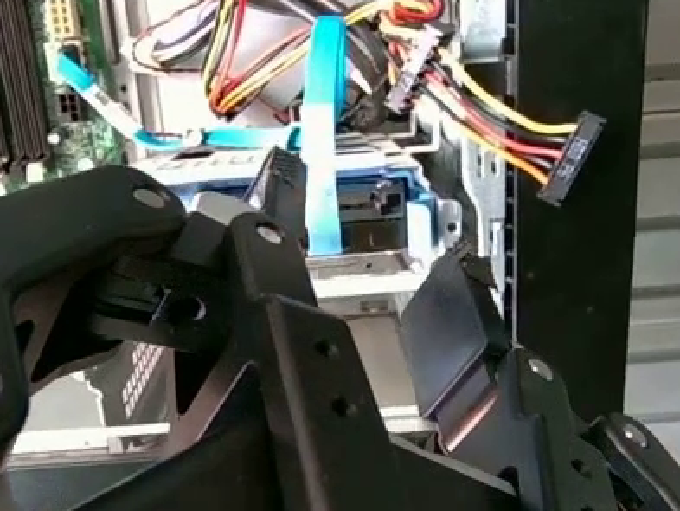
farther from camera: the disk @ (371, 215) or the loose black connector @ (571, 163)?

the disk

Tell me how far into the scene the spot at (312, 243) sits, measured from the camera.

about 168 mm

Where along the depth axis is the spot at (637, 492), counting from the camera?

about 111 mm

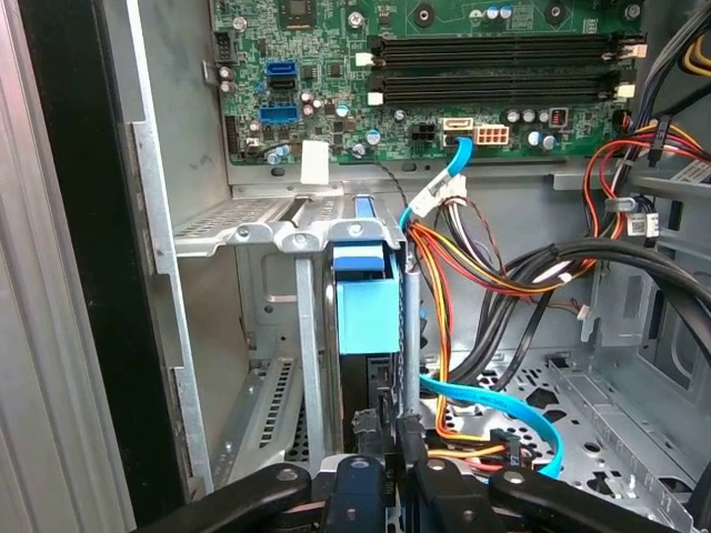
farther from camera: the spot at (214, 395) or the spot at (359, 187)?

the spot at (359, 187)

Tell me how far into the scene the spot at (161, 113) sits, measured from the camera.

about 188 mm

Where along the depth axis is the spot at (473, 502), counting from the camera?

about 92 mm

